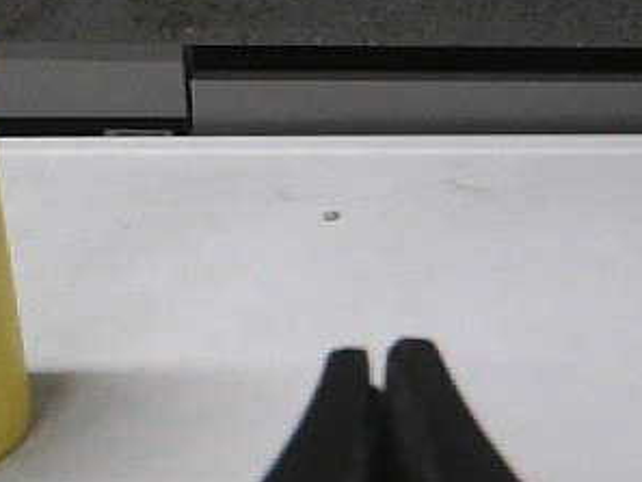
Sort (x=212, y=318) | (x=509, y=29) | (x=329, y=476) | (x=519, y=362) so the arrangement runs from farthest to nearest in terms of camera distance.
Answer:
(x=509, y=29), (x=212, y=318), (x=519, y=362), (x=329, y=476)

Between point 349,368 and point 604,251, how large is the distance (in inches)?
15.88

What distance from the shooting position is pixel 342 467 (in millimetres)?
88

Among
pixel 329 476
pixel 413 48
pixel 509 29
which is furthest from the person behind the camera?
pixel 413 48

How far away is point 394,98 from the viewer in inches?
23.59

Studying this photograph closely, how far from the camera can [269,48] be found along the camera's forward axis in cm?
60.4

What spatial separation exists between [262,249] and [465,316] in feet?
0.343

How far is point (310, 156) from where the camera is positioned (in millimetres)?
582

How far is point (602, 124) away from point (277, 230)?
0.212m

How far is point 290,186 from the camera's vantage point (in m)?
0.550

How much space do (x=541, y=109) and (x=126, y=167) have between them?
0.234 metres

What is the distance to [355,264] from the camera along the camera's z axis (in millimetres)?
487

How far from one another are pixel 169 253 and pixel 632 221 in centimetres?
22.2

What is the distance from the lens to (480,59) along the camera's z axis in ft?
1.965

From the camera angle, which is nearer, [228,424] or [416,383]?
[416,383]

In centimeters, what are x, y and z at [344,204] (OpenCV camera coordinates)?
(1.2, -1.8, 53.4)

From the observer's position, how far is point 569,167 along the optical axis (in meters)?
0.564

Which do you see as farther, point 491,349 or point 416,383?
point 491,349

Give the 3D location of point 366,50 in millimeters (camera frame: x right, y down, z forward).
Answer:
(26, -109, 603)

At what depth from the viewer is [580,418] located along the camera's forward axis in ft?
1.294

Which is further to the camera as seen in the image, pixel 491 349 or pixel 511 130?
pixel 511 130

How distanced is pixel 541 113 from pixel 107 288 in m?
0.270

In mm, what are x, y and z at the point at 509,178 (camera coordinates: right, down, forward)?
(99, -33, 555)
